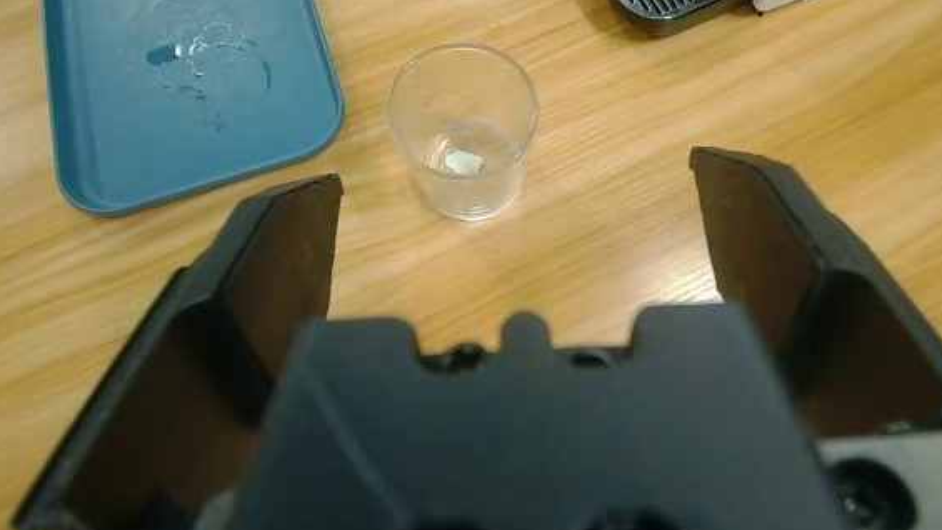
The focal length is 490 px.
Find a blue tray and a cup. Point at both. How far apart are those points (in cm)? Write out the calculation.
Blue tray: at (194, 77), depth ≈ 32.0 cm
Cup: at (464, 110), depth ≈ 32.2 cm
Offset across the image ≈ 17.6 cm
Depth offset = 32.2 - 32.0 = 0.2 cm
Distance = sqrt(offset across the image^2 + depth offset^2) = sqrt(17.6^2 + 0.2^2) = 17.6 cm
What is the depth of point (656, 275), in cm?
29.7
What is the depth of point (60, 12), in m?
0.327
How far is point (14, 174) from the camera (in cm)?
29.8
